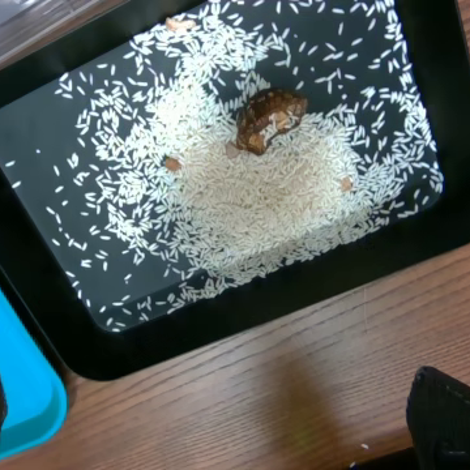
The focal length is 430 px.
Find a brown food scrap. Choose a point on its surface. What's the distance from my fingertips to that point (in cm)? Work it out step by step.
Where the fingertips would meet: at (203, 388), depth ≈ 9.5 cm
Brown food scrap: at (266, 116), depth ≈ 23.1 cm
Forward = object depth − fingertip depth = 23.1 − 9.5 = 13.6 cm
Right of the fingertips ≈ 3.4 cm
Down from the fingertips ≈ -9.8 cm
Distance = √(forward² + right² + down²) = √(13.6² + 3.4² + (-9.8)²) = 17.1 cm
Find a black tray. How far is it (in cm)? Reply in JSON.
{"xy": [469, 196], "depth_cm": 25.1}
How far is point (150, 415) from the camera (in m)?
0.327
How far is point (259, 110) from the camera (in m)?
0.233
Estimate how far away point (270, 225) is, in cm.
27.2
